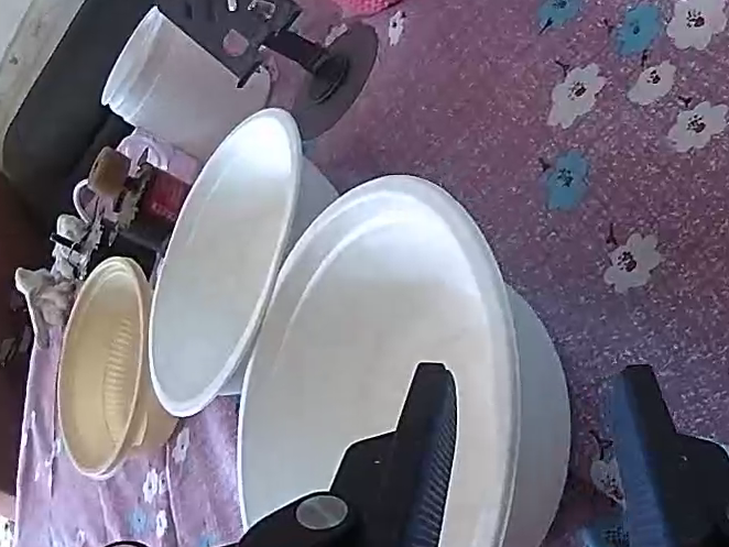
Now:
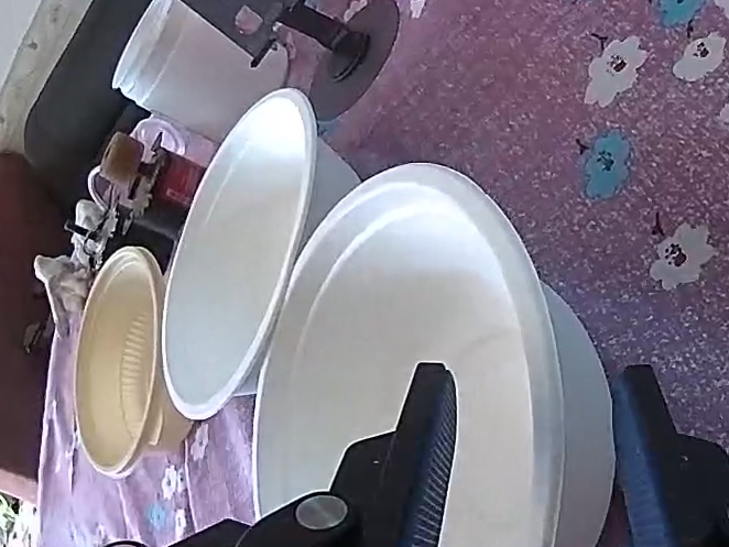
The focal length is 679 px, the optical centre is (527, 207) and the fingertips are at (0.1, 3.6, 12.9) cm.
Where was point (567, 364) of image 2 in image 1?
[527, 360]
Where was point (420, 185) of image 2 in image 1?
[399, 195]
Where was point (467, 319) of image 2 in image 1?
[437, 321]
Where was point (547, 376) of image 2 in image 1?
[509, 372]
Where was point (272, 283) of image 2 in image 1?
[257, 290]
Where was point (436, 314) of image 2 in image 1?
[409, 316]
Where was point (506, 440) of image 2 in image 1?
[472, 432]
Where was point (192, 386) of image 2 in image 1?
[177, 387]
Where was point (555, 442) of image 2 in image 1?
[513, 432]
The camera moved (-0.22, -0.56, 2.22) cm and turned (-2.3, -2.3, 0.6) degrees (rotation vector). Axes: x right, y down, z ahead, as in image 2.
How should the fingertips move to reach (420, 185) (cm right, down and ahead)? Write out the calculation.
Same point in image 1: (399, 195)
Lens distortion: small
Corrected for the turn = (399, 195) rotated by (2.3, 2.3, -0.6) degrees = (427, 169)
Shift in y = 169 - 185 = -16 px
Pixels from centre = 169 - 207 = -38 px
Depth = (focal length · move down - pixels from centre · move ahead) / shift = (679 · (-0.56) - (-38) · 2.22) / (-16) = (-380.24 - (-84.36)) / (-16) = -295.88 / (-16) = 18.5 cm
Right of the camera = (x - centre x) · depth / focal length = (420 - 527) · 18.5 / 679 = -2.9 cm
Down from the camera = (y - centre y) · depth / focal length = (185 - 207) · 18.5 / 679 = -0.6 cm
From the fingertips = (right, down, depth) - fingertips = (-2.9, -0.6, 18.5) - (0.1, 3.6, 12.9) = (-3.0, -4.2, 5.6) cm
Would closing now pinch that exact spot? no
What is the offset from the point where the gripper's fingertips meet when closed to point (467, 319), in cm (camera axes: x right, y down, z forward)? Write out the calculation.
Same point in image 1: (437, 321)
Lens distortion: small
Corrected for the turn = (437, 321) rotated by (2.3, 2.3, -0.6) degrees = (466, 293)
Shift in y = 293 - 319 = -26 px
Pixels from centre = 293 - 207 = 86 px
Depth = (focal length · move down - pixels from centre · move ahead) / shift = (679 · (-0.56) - 86 · 2.22) / (-26) = (-380.24 - 190.92) / (-26) = -571.16 / (-26) = 22.0 cm
Right of the camera = (x - centre x) · depth / focal length = (467 - 527) · 22.0 / 679 = -1.9 cm
Down from the camera = (y - centre y) · depth / focal length = (319 - 207) · 22.0 / 679 = 3.6 cm
From the fingertips = (right, down, depth) - fingertips = (-1.9, 3.6, 22.0) - (0.1, 3.6, 12.9) = (-2.0, 0.0, 9.1) cm
Would closing now pinch that exact spot? no
